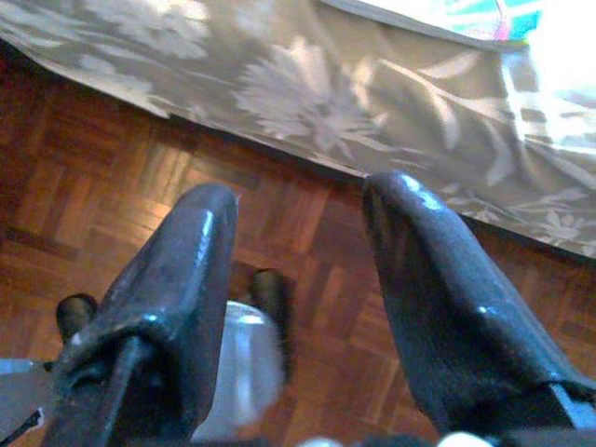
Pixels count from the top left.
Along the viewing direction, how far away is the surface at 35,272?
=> 26.0 inches
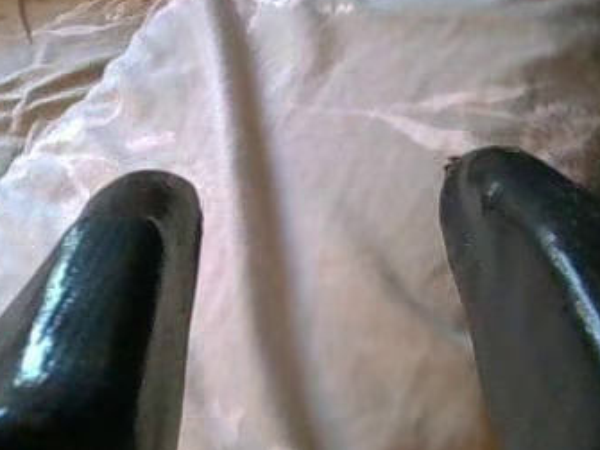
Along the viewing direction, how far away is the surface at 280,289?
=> 11.7 inches
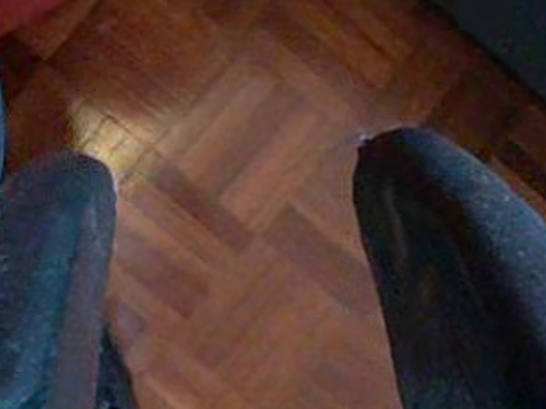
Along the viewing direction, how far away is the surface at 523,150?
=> 25.9 inches
